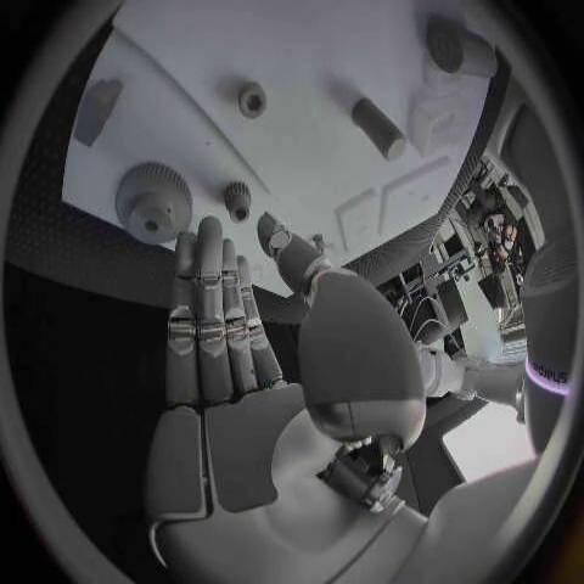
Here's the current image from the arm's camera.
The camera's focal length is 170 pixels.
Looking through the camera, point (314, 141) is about 9.2 centimeters away.
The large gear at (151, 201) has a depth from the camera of 7.7 centimeters.
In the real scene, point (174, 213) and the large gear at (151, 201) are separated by 1.8 centimeters, point to point.
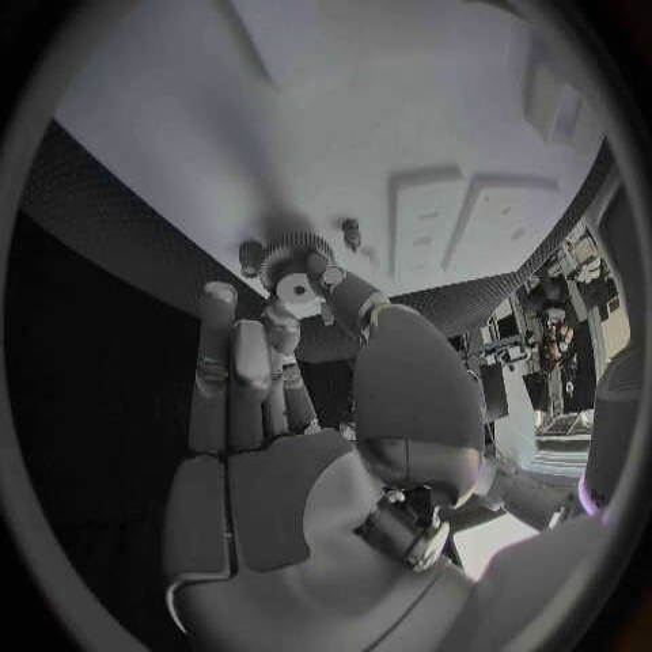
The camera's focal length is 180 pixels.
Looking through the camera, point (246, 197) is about 10.9 centimeters away.
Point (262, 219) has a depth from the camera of 12.7 centimeters.
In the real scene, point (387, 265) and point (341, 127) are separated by 13.2 centimeters, point to point.
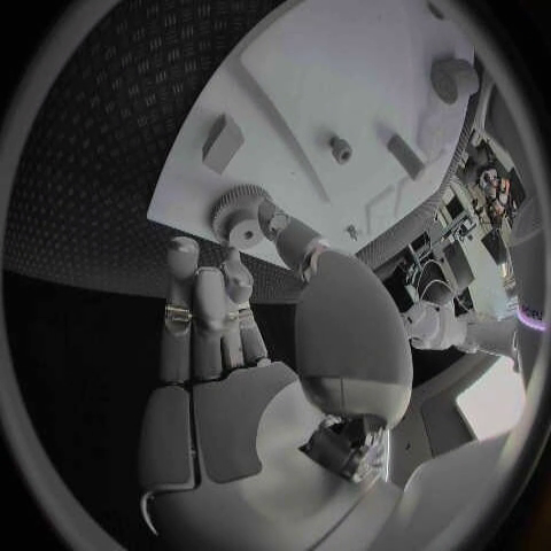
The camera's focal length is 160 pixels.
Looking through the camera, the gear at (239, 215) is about 12.0 centimeters away.
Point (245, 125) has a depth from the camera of 7.9 centimeters.
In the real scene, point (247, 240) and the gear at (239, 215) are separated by 2.3 centimeters, point to point.
